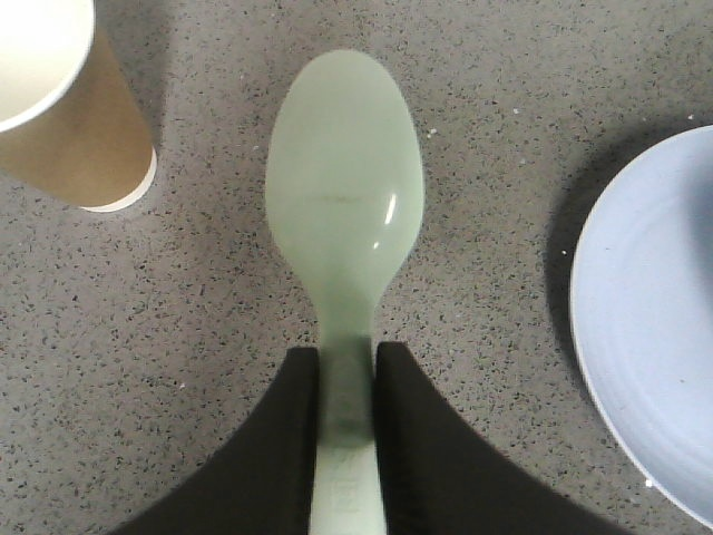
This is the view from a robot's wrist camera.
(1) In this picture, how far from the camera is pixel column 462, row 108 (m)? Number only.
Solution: 0.342
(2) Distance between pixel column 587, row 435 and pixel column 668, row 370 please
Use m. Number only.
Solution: 0.057
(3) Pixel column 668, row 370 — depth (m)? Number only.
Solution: 0.299
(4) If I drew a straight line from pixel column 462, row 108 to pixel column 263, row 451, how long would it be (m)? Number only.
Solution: 0.301
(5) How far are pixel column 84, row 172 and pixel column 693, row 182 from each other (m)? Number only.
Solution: 0.328
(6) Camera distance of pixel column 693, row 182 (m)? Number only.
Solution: 0.321
